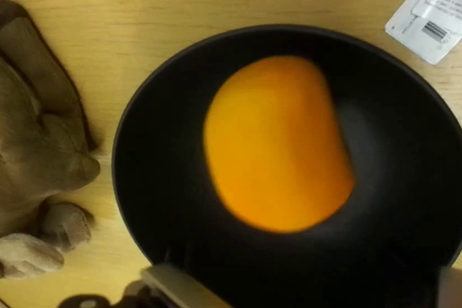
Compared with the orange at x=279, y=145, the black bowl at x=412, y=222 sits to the right in the photo.
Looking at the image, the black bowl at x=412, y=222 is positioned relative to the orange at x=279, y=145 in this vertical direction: down.
